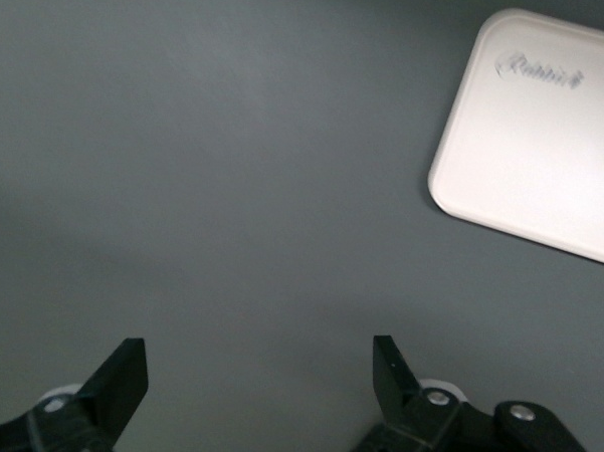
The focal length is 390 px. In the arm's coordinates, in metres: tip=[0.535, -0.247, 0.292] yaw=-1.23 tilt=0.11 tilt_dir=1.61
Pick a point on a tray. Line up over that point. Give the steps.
Tray: at (534, 142)
Going straight down, the gripper lands at: (303, 253)
Gap right in the image ≈ 0.253 m
Gap up in the image ≈ 0.120 m
Image right, in the arm's axes = (cos(yaw), sin(yaw)) = (cos(-1.23), sin(-1.23)) = (0.334, -0.942)
Image up, in the arm's axes = (-sin(yaw), cos(yaw)) = (0.942, 0.334)
Move = gap right × image right + gap up × image up = 0.253 × (0.334, -0.942) + 0.120 × (0.942, 0.334) = (0.198, -0.198) m
Goal = tip + move = (0.535, -0.247) + (0.198, -0.198) = (0.733, -0.445) m
Distance to move = √(0.198² + (-0.198)²) = 0.280 m
Lined up before the move (within 0.02 m)? 0.280 ≥ 0.02, so no
